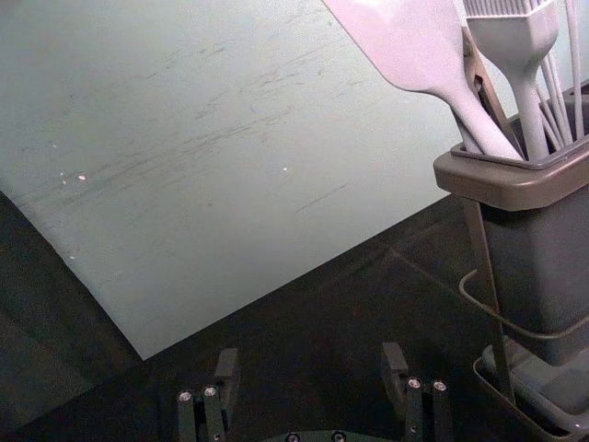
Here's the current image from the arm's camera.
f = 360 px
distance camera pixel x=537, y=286 16.5 cm
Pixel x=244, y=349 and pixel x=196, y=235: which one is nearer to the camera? Pixel x=244, y=349
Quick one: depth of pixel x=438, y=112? 78.0 cm
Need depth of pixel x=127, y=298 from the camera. 67.8 cm
